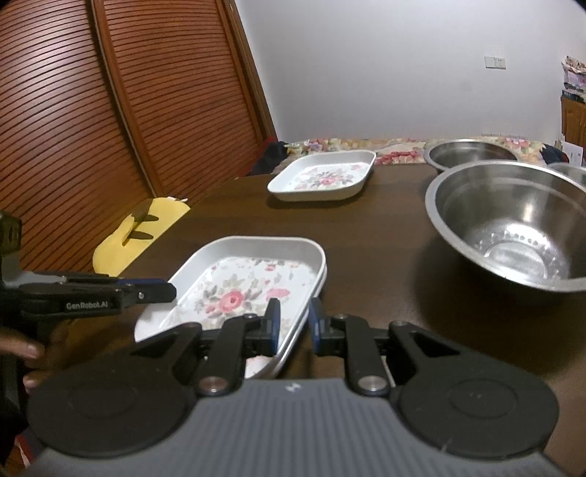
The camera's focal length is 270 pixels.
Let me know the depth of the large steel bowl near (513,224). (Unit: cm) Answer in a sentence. Relative to the camera, the large steel bowl near (513,224) sits at a depth of 20 cm.
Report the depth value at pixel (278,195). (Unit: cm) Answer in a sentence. Pixel (278,195) has a depth from the camera of 38 cm.
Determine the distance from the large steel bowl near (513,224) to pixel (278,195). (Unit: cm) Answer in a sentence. As the crow flies, the large steel bowl near (513,224) to pixel (278,195) is 30 cm.
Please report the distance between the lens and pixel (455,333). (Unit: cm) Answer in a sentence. The camera depth at pixel (455,333) is 15 cm.
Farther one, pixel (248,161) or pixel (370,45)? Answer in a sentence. For pixel (248,161) versus pixel (370,45), the deeper object is pixel (370,45).
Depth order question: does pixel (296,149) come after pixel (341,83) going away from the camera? No.
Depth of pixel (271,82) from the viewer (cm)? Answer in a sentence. The distance from the camera to pixel (271,82) is 212 cm.
